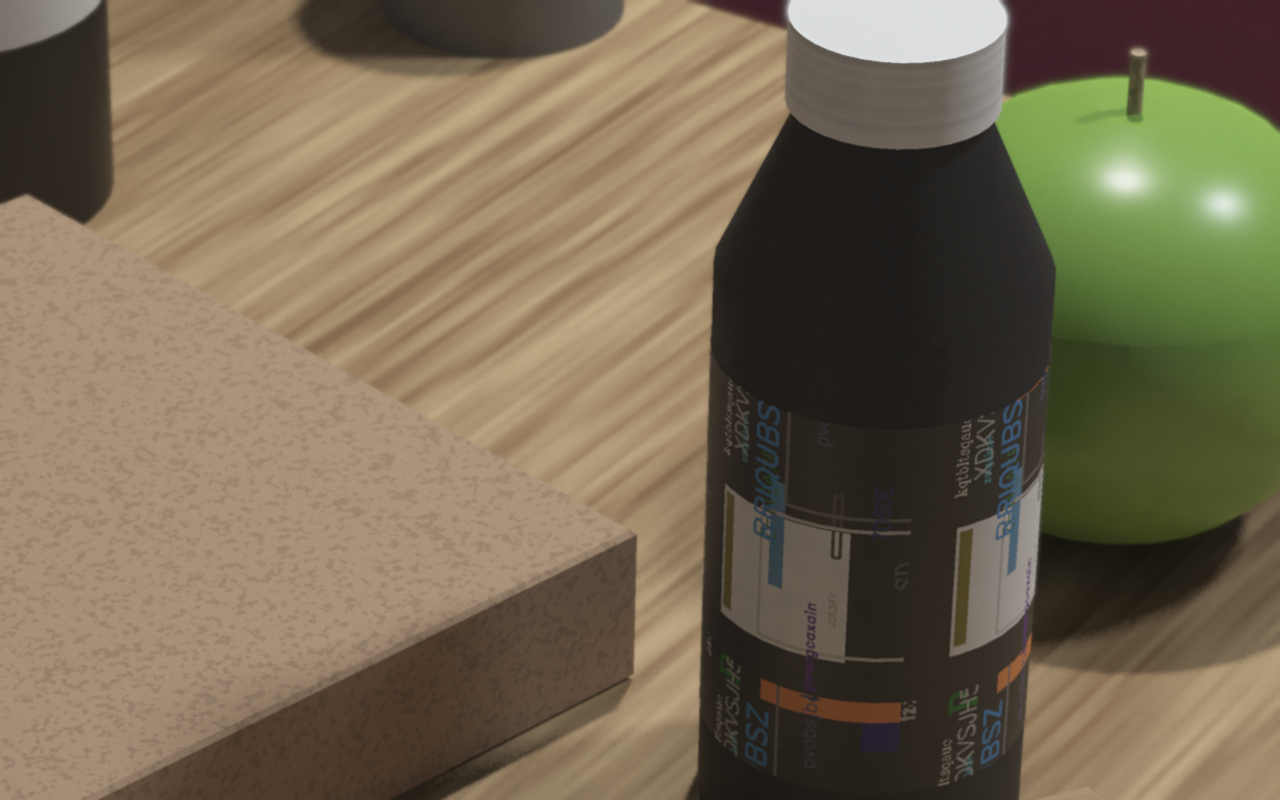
Roughly how far is the bottle at x=876, y=425 from point x=1021, y=311 in the actual scene? Use inches. -> 1.0 in
Less than 51 in from the camera: is that where the bottle at x=876, y=425 is? -> yes
Which is nearer to the camera, would you say: point x=706, y=264 or point x=1021, y=311? -> point x=1021, y=311
camera to point x=172, y=643 distance pls
Use inches. -> 28.5 in
What's the depth of point x=725, y=662 in this frame? Use inches. -> 28.2 in
please estimate depth for point x=815, y=296
Use inches. -> 26.7 in
In three-dimensional space, how far apart are point x=815, y=296 and point x=218, y=689? Use inches. -> 4.2 in
